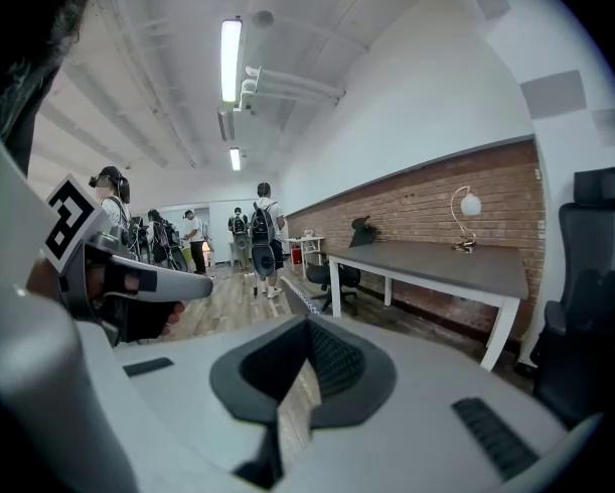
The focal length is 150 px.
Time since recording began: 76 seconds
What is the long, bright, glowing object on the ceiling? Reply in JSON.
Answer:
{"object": "ceiling light"}
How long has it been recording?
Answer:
It has been recording for 76 seconds.
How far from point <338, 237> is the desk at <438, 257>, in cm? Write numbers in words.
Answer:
one hundred seventy-nine centimetres
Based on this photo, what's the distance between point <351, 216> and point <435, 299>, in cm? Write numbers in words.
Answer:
one hundred forty-three centimetres
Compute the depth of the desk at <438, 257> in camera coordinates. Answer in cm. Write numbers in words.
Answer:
sixty-six centimetres
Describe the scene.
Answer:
This is a wide-angle view of an indoor room with a wood-look floor, white walls and a section of exposed brick. A table with a lamp and some black office chairs are on the right, while several people, some wearing backpacks, stand toward the back left. Parts of a gripper fill the foreground.
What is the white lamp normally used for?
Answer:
Lighting up a work area
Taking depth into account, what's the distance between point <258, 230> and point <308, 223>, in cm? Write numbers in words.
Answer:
one hundred seventy-six centimetres
